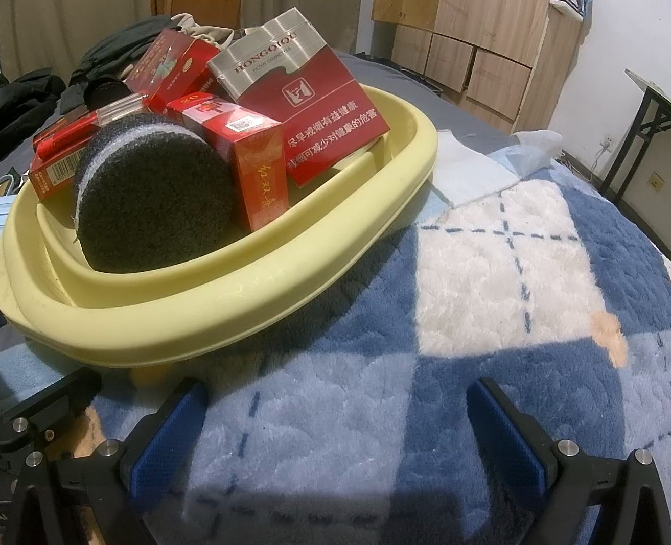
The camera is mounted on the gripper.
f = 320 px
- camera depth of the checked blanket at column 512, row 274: 149 millimetres
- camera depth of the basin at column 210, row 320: 86 millimetres
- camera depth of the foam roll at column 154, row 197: 123 millimetres
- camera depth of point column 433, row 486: 87 millimetres
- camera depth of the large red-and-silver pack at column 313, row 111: 176 millimetres
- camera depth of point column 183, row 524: 77 millimetres
